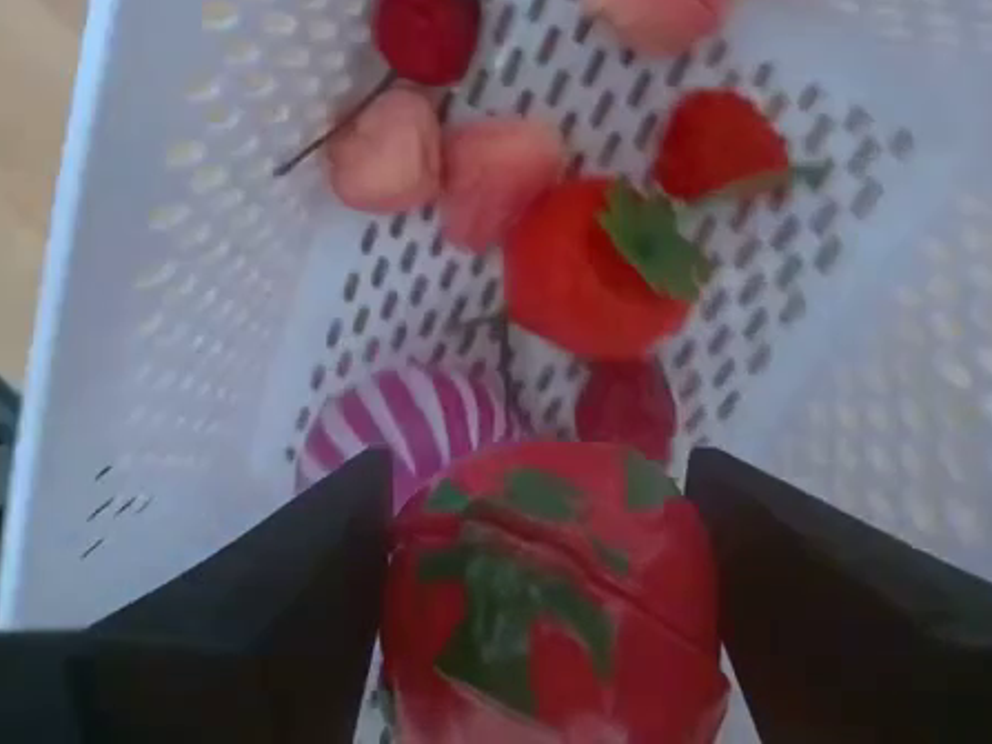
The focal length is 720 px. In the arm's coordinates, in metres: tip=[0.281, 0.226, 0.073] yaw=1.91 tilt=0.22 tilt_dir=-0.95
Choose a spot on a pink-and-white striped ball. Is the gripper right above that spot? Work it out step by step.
Pink-and-white striped ball: pixel (411, 425)
Spot straight below the gripper: (551, 473)
Error right in the image ~ -0.036 m
Error up in the image ~ -0.020 m, ignoring height (the point only appears above the landing spot because of the viewpoint)
Image right, in the arm's axes = (cos(yaw), sin(yaw)) = (cos(1.91), sin(1.91)) = (-0.333, 0.943)
Image up, in the arm's axes = (-sin(yaw), cos(yaw)) = (-0.943, -0.333)
Move = error right * image right + error up * image up = -0.036 * (-0.333, 0.943) + (-0.020) * (-0.943, -0.333) = (0.031, -0.027) m
New position = tip + move = (0.281, 0.226) + (0.031, -0.027) = (0.312, 0.199) m
Length of the move = sqrt(0.031**2 + (-0.027)**2) = 0.041 m
Lined up (within 0.02 m)? 0.041 >= 0.02, so no
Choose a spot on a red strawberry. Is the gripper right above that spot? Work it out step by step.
Red strawberry: pixel (604, 260)
Spot straight below the gripper: (551, 473)
Error right in the image ~ 0.004 m
Error up in the image ~ 0.019 m
Image right, in the arm's axes = (cos(yaw), sin(yaw)) = (cos(1.91), sin(1.91)) = (-0.333, 0.943)
Image up, in the arm's axes = (-sin(yaw), cos(yaw)) = (-0.943, -0.333)
Move = error right * image right + error up * image up = 0.004 * (-0.333, 0.943) + 0.019 * (-0.943, -0.333) = (-0.019, -0.003) m
New position = tip + move = (0.281, 0.226) + (-0.019, -0.003) = (0.262, 0.223) m
Length of the move = sqrt((-0.019)**2 + (-0.003)**2) = 0.019 m
Lined up (within 0.02 m)? 0.019 < 0.02, so yes
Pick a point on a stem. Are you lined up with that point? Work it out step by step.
Stem: pixel (365, 103)
Spot straight below the gripper: (551, 473)
Error right in the image ~ -0.051 m
Error up in the image ~ 0.047 m
Image right, in the arm's axes = (cos(yaw), sin(yaw)) = (cos(1.91), sin(1.91)) = (-0.333, 0.943)
Image up, in the arm's axes = (-sin(yaw), cos(yaw)) = (-0.943, -0.333)
Move = error right * image right + error up * image up = -0.051 * (-0.333, 0.943) + 0.047 * (-0.943, -0.333) = (-0.027, -0.064) m
New position = tip + move = (0.281, 0.226) + (-0.027, -0.064) = (0.254, 0.162) m
Length of the move = sqrt((-0.027)**2 + (-0.064)**2) = 0.069 m
Lined up (within 0.02 m)? 0.069 >= 0.02, so no
